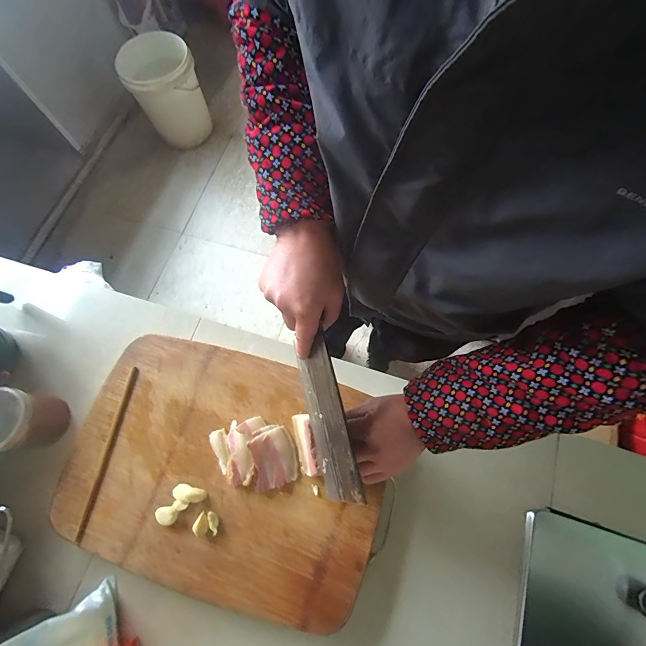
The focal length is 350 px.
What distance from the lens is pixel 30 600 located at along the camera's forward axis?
0.472 meters

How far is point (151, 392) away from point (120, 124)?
1.869 metres

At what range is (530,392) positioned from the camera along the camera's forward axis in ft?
1.072

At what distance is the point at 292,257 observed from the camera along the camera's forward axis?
13.63 inches

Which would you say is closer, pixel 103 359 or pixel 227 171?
pixel 103 359

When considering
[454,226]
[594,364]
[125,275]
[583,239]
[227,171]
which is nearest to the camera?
[583,239]

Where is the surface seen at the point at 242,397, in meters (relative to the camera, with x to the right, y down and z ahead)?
(-0.117, 0.108, 0.503)

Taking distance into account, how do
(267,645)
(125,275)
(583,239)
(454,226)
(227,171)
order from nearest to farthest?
1. (583,239)
2. (454,226)
3. (267,645)
4. (125,275)
5. (227,171)

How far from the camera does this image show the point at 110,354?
1.948ft

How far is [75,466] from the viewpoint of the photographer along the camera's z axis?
0.484 metres

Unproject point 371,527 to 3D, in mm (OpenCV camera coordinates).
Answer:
(61, 260, 441)

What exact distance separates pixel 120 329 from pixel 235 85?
190.1 centimetres

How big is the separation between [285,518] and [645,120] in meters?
0.492

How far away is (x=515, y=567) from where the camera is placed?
0.448m

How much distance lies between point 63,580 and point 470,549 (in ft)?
1.888

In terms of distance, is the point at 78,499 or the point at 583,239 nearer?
the point at 583,239

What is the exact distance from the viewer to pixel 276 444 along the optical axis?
18.52 inches

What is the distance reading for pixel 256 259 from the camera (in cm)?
142.7

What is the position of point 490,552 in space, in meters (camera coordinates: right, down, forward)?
(0.222, 0.305, 0.459)

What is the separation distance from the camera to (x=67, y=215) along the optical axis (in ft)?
5.350

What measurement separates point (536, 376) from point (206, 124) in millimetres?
1886

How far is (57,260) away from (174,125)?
85.5 cm

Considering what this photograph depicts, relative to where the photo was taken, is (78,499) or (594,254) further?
(78,499)
